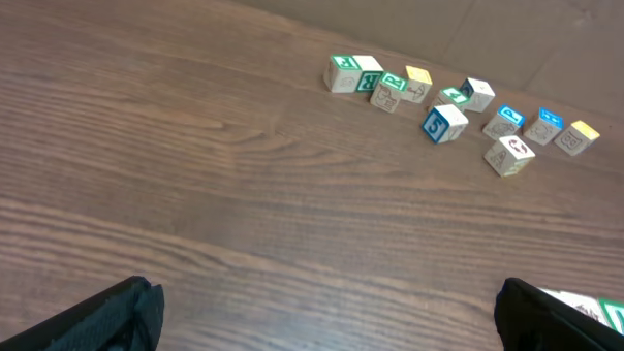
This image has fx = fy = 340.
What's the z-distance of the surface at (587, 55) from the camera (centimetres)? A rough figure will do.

Approximately 48cm.

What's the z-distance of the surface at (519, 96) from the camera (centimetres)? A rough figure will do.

Approximately 51cm.

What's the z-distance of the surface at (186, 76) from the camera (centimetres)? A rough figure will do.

Approximately 34cm.

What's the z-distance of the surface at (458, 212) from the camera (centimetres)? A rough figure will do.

Approximately 31cm.

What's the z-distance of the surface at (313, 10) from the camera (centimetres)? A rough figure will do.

Approximately 49cm.

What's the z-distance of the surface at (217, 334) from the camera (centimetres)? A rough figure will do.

Approximately 19cm.

